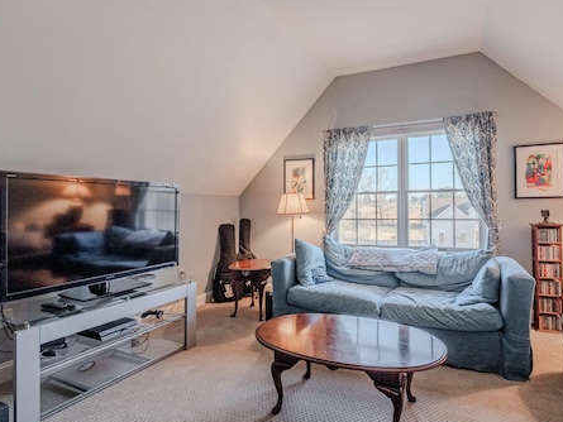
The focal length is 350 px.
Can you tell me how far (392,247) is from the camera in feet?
13.5

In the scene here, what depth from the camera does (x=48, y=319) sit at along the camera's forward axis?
2235mm

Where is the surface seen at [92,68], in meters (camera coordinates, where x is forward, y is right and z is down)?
(2.33, -1.19, -0.91)

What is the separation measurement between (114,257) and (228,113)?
5.62 ft

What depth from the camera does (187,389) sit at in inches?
93.6

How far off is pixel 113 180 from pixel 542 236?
12.6 ft

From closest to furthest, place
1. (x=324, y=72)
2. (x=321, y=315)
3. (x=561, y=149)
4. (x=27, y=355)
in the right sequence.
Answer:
(x=27, y=355) < (x=321, y=315) < (x=561, y=149) < (x=324, y=72)

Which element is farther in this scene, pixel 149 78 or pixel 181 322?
pixel 181 322

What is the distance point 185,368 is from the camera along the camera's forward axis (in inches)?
106

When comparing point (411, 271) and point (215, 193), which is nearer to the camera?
point (411, 271)

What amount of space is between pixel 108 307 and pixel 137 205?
0.81 m

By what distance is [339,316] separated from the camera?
247cm

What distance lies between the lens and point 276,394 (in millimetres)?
2244

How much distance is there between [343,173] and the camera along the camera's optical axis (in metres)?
4.21

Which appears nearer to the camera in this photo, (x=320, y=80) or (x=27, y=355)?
(x=27, y=355)

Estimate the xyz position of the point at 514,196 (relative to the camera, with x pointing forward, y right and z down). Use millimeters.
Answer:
(3421, 2474, -154)

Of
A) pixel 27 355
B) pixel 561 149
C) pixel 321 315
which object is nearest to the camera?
pixel 27 355

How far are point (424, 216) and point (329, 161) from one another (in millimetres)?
1336

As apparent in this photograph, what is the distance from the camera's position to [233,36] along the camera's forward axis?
111 inches

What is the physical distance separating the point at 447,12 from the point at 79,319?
3.60 metres

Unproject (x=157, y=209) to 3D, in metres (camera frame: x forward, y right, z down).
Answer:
(3.08, -1.04, -0.02)

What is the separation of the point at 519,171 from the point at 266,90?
2.80 m

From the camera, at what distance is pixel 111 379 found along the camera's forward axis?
2.53 metres
